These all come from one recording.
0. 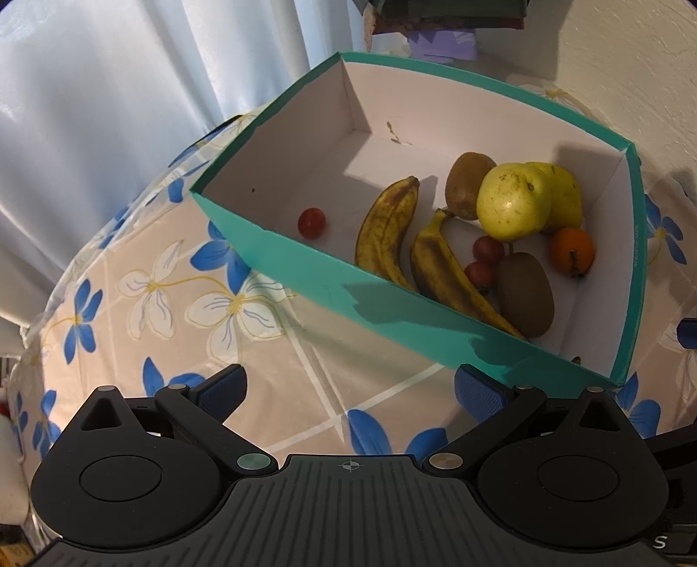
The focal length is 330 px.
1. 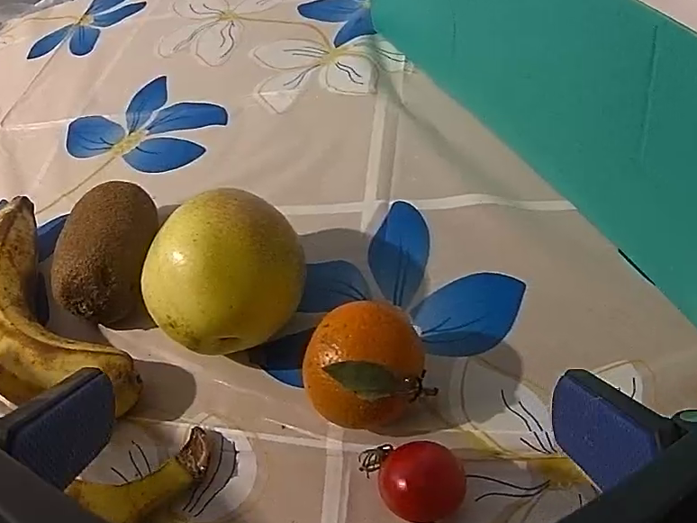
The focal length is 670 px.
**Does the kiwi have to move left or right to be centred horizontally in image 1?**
right

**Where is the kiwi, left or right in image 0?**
right

